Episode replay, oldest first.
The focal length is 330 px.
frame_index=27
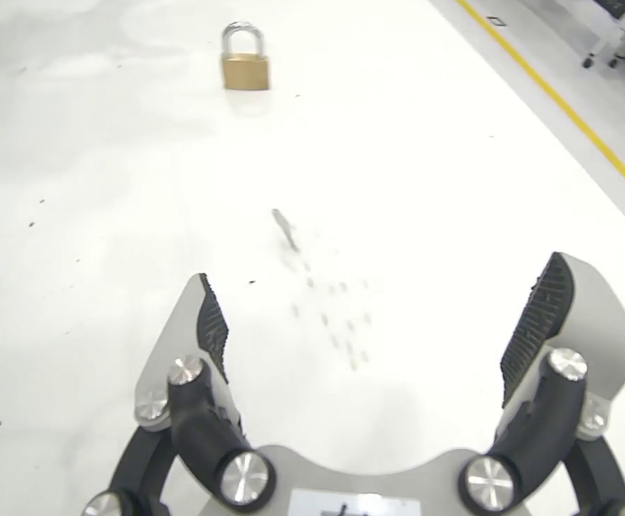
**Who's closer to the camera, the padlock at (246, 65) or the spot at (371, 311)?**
the spot at (371, 311)

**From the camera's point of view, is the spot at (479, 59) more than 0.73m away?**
no

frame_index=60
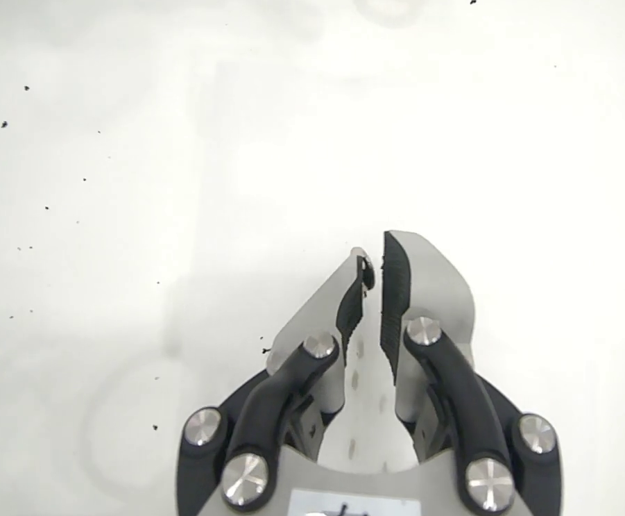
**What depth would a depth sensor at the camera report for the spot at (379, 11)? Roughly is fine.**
0.17m

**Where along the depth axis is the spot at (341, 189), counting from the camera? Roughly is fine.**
0.16m

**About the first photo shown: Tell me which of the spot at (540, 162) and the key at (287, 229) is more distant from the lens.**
the spot at (540, 162)

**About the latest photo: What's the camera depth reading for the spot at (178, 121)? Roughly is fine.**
0.16m

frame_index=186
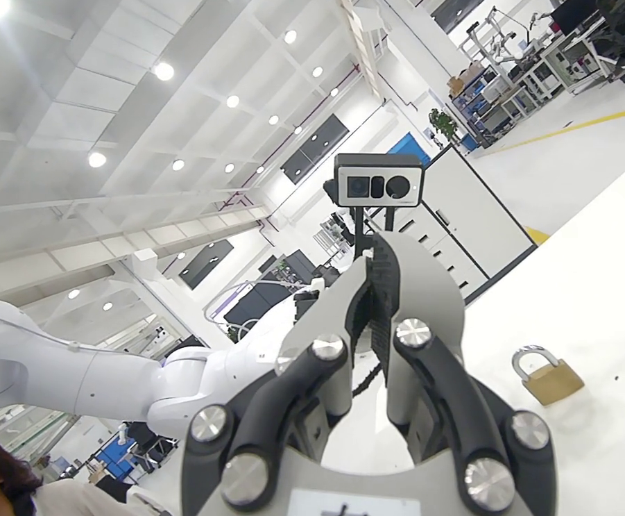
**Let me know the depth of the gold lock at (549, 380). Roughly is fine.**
0.28m

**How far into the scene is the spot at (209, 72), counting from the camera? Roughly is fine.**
3.97m

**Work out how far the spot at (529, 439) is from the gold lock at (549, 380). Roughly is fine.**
0.29m

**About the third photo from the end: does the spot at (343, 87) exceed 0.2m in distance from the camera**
yes

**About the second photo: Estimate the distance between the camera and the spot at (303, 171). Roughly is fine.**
0.16m

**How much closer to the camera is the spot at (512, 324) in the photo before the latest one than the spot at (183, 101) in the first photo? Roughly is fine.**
0.18m

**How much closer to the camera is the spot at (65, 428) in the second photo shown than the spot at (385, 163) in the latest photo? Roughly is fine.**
0.09m

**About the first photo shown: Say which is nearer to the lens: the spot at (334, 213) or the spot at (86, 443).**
the spot at (86, 443)

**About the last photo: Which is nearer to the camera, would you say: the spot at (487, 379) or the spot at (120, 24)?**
the spot at (487, 379)

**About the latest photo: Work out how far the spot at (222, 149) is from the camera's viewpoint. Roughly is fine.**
5.40m

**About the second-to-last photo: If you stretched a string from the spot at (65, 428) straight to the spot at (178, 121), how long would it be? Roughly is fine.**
0.15m

